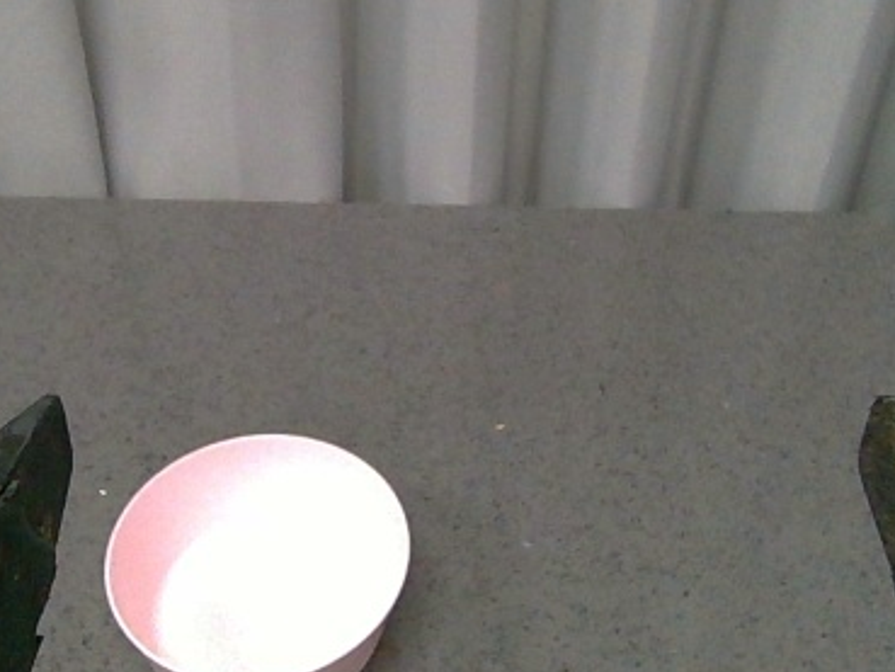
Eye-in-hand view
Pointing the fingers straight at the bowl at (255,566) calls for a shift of 0.06m to the left and 0.28m down.
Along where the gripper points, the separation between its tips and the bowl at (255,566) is 0.21m.
